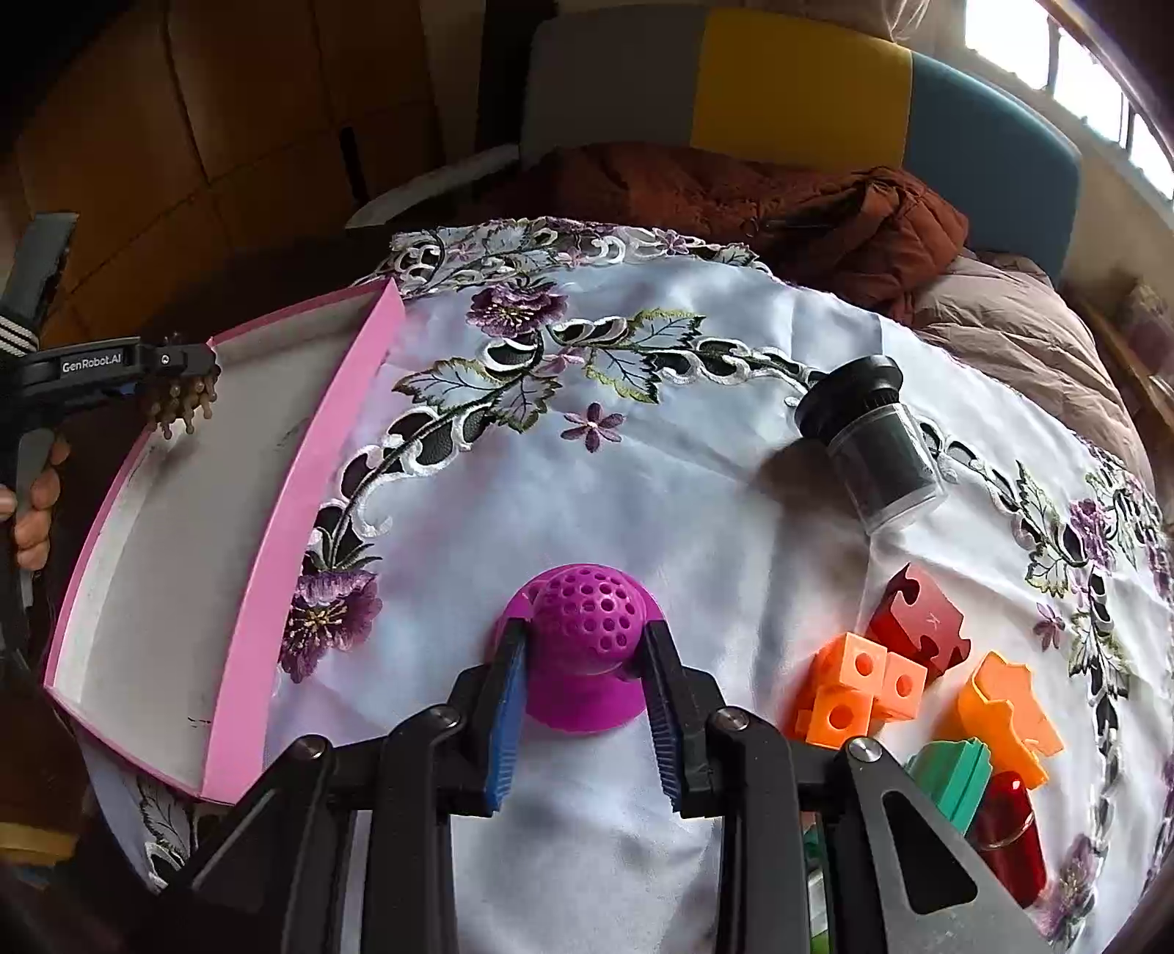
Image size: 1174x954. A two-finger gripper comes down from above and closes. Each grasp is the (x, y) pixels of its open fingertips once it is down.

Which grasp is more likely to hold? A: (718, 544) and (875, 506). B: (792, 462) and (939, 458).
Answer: B

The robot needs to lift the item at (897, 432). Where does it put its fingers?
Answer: [[790, 398], [947, 520]]

